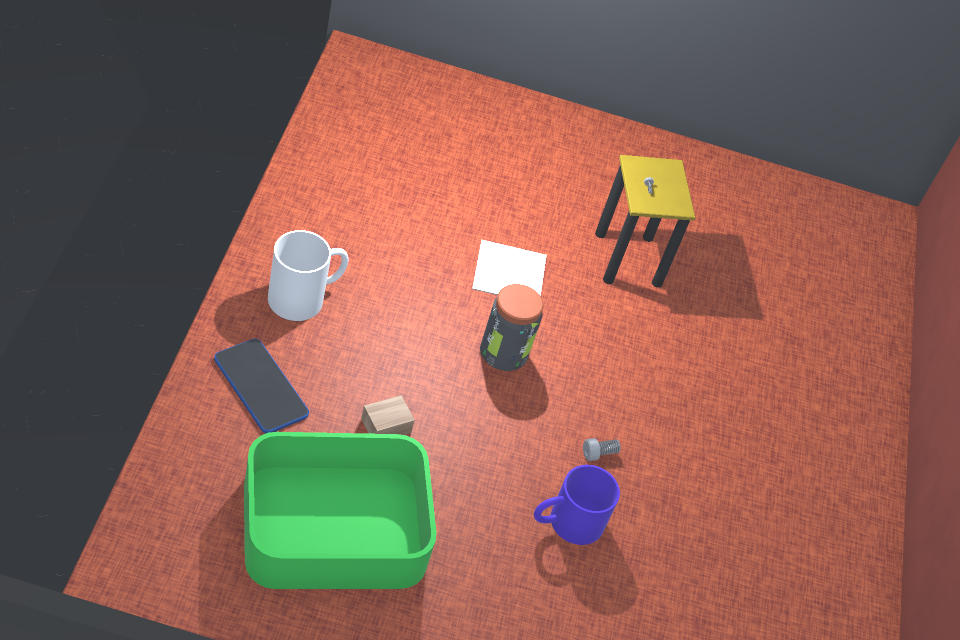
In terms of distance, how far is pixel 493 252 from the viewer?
2361 millimetres

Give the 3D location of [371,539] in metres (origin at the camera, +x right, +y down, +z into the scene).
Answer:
(-0.142, 0.288, 1.986)

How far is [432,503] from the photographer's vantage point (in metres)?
1.953

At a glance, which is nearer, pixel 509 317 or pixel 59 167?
pixel 509 317

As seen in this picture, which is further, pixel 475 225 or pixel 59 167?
pixel 59 167

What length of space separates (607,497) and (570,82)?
2.785 ft

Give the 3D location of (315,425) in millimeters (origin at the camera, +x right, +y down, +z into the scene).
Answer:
(-227, 146, 2089)

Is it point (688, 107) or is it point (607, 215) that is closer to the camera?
point (607, 215)

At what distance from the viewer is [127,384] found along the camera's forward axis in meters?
3.168

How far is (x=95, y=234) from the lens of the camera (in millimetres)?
3412

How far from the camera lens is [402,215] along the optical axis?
237.7 centimetres

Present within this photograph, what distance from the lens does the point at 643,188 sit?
7.472 feet

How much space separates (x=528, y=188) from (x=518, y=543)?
67.9 centimetres

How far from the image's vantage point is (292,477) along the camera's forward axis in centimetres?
202.4

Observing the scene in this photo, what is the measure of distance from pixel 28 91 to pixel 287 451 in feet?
6.535

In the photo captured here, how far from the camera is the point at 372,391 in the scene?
2.145 metres

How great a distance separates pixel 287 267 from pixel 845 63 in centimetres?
98.2
